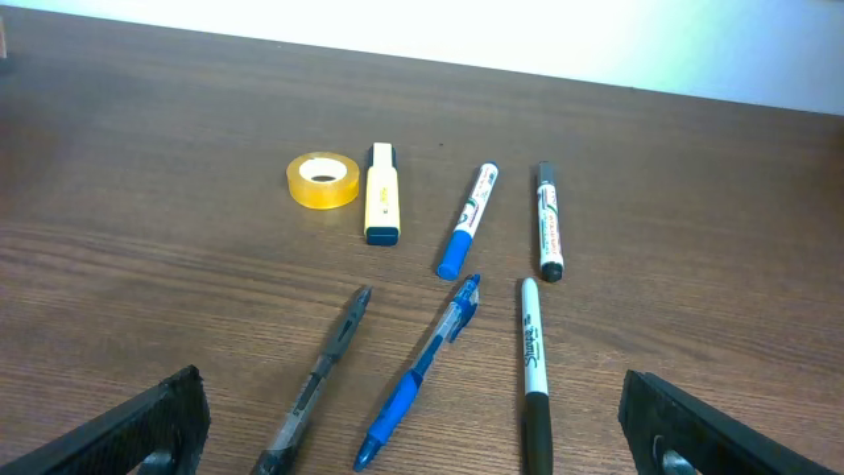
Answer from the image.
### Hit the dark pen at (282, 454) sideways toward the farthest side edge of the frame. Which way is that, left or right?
Right.

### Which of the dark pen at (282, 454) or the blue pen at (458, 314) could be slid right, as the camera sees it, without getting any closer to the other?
The blue pen.

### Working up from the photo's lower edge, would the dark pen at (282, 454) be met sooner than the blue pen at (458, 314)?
Yes.

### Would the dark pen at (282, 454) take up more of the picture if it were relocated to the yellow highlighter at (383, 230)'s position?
No.

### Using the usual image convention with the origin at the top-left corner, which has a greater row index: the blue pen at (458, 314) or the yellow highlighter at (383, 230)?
The blue pen.

